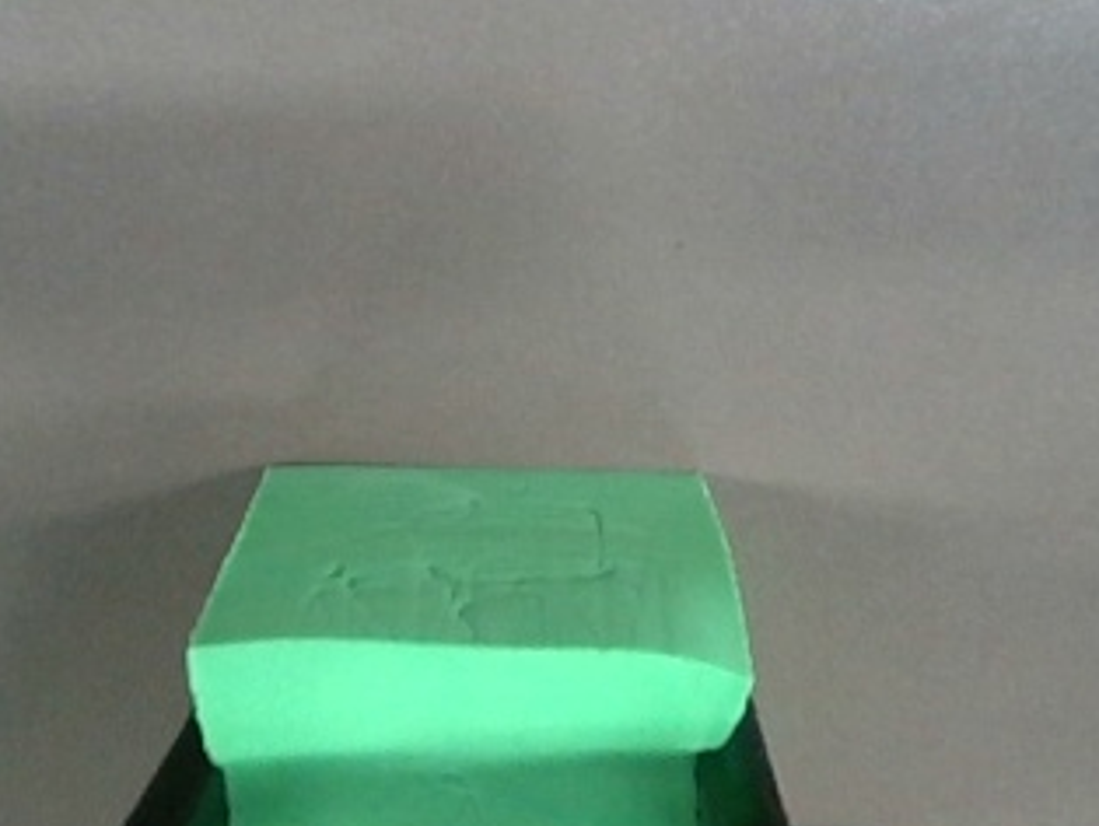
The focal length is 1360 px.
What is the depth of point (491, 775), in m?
0.137
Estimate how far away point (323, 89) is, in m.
0.185
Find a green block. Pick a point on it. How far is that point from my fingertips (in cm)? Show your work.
Where the fingertips would meet: pixel (471, 761), depth ≈ 16.4 cm
Green block: pixel (463, 673), depth ≈ 13.4 cm
Forward = object depth - fingertip depth = 13.4 - 16.4 = -3.0 cm
Right of the fingertips ≈ 0.1 cm
Down from the fingertips ≈ -2.0 cm
Total distance = √(forward² + right² + down²) = √((-3.0)² + 0.1² + (-2.0)²) = 3.6 cm
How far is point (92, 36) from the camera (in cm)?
18.4
